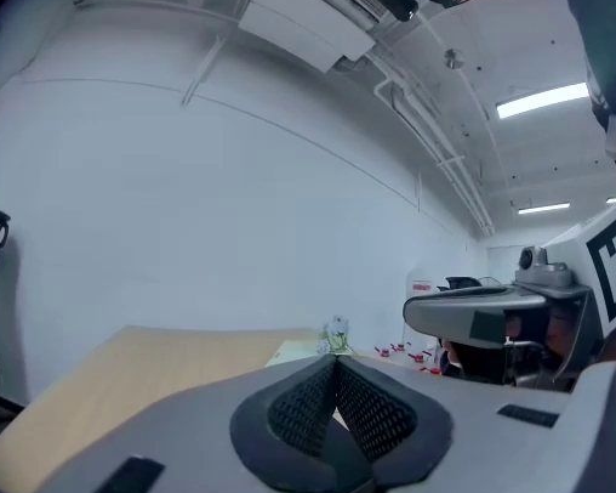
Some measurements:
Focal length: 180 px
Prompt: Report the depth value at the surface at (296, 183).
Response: About 120.8 cm

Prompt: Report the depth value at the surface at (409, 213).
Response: About 191.4 cm

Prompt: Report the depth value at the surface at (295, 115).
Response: About 127.8 cm

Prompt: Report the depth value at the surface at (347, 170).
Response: About 147.3 cm

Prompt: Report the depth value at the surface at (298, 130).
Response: About 127.7 cm

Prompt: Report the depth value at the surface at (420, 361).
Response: About 105.6 cm

